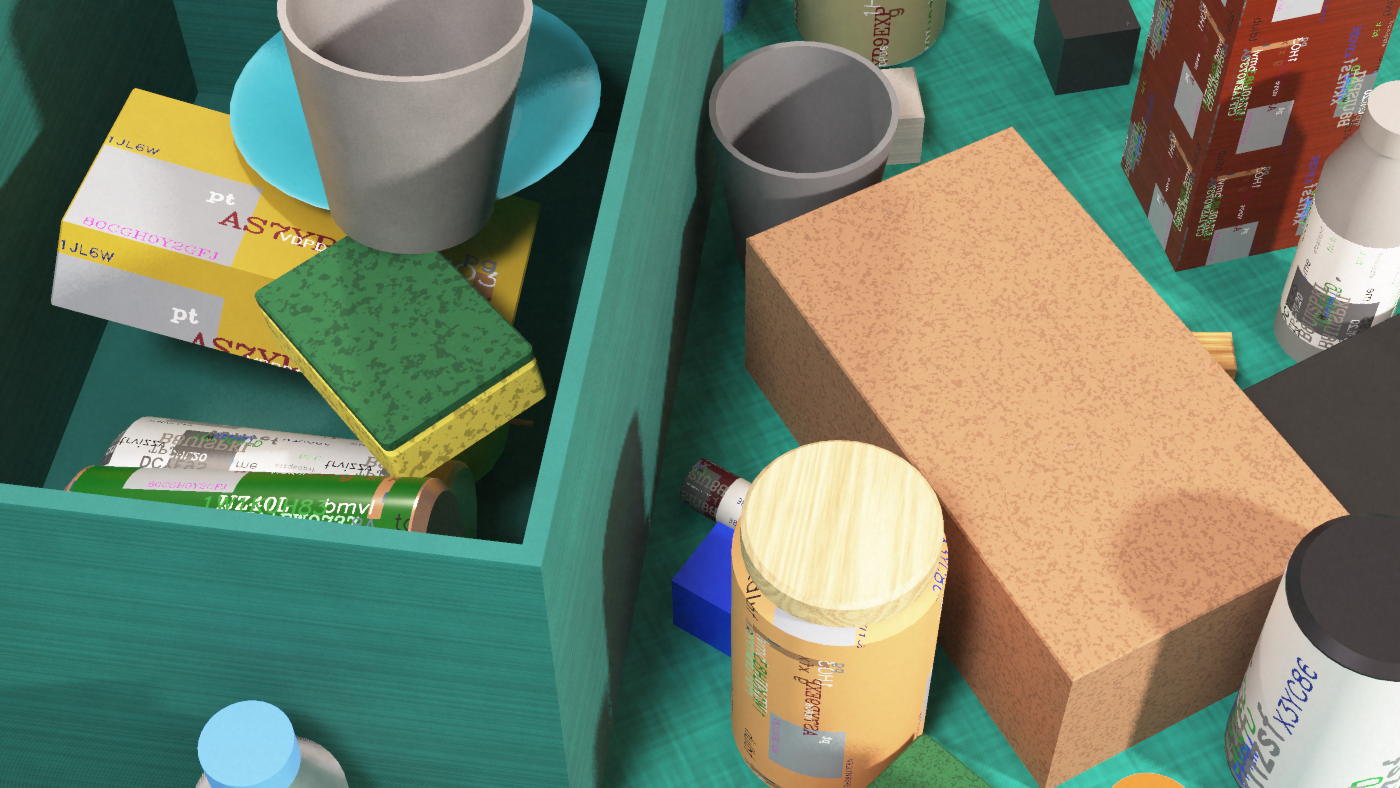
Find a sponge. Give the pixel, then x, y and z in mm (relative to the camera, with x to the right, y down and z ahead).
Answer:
[402, 351], at (-105, -15, 767)

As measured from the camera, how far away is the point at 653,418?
0.86 m

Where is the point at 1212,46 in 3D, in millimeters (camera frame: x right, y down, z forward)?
(207, -141, 879)

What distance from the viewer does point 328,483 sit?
2.419 ft

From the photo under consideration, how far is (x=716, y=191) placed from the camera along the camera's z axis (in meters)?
1.00

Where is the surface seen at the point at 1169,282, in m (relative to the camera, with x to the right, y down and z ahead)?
(0.209, -0.050, 0.969)

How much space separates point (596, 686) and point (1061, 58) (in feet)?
1.35

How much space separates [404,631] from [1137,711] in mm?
292

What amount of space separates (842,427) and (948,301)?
6.5 cm

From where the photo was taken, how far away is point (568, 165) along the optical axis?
1011 millimetres

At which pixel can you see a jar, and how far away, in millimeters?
(834, 614), 707 millimeters

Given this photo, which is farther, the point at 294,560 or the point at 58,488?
the point at 58,488

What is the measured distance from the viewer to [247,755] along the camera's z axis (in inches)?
26.62

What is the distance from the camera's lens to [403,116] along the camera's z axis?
737 millimetres

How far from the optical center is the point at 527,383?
768mm

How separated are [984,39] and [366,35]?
372 millimetres

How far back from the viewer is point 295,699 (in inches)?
28.05

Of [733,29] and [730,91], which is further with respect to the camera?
[733,29]

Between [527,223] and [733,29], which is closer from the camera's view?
[527,223]
